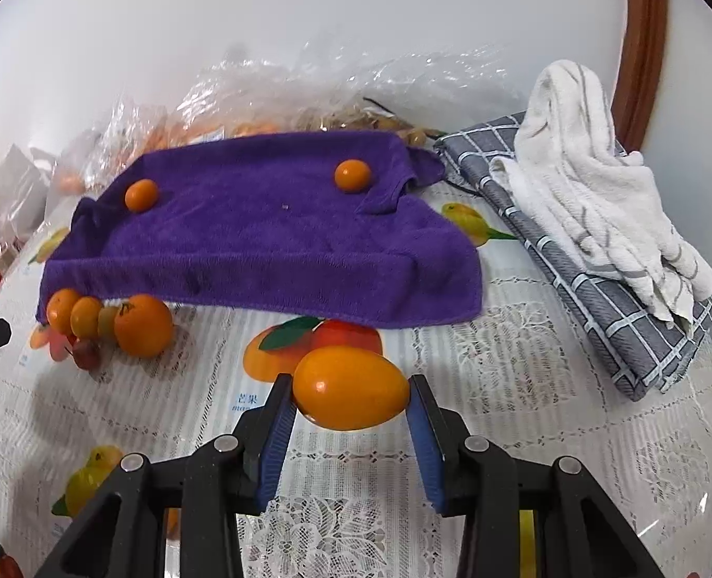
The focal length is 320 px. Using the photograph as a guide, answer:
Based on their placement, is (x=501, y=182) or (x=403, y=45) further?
(x=403, y=45)

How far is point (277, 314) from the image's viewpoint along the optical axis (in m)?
0.204

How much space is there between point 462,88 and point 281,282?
0.298m

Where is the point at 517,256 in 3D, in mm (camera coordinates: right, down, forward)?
(133, -27, 240)

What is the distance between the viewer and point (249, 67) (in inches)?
13.15

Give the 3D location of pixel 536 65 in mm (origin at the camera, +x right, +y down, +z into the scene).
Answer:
(271, -339, 340)

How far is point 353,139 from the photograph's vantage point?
32.0cm

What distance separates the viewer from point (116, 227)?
0.899ft

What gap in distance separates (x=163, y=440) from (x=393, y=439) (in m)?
0.130

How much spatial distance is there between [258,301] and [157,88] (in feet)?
1.484

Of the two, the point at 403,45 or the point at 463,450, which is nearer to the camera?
the point at 463,450

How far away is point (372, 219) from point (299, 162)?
135 millimetres

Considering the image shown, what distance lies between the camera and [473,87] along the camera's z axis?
0.966 feet

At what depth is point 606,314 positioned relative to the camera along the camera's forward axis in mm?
168

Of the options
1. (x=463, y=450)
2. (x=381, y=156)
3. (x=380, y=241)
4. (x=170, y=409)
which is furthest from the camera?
(x=381, y=156)

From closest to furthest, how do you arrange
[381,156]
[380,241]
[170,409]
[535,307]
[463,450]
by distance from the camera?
[463,450], [170,409], [535,307], [380,241], [381,156]

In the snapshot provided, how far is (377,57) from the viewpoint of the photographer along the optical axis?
1.043 ft

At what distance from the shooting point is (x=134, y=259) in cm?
19.3

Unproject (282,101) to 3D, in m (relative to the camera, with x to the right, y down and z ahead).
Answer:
(-0.093, -0.241, 0.354)

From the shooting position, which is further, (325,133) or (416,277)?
(325,133)

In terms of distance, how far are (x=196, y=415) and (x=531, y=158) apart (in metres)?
0.343

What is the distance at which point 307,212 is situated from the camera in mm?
271

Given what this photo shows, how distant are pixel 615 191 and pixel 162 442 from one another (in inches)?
13.90
